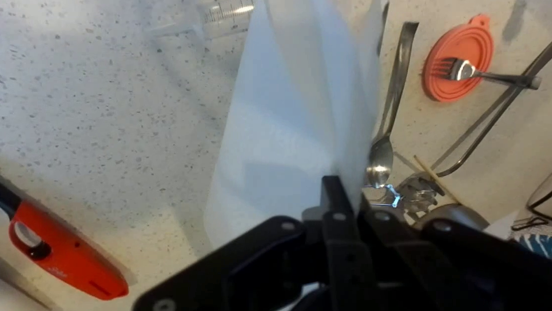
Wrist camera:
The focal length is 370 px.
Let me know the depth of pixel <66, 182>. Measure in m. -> 0.339 m
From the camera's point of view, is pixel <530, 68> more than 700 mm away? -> Nope
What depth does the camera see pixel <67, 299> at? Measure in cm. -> 40.8 cm
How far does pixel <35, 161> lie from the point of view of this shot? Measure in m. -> 0.320 m
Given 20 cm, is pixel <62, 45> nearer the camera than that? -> Nope
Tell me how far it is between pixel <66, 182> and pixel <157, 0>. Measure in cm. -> 18.6 cm
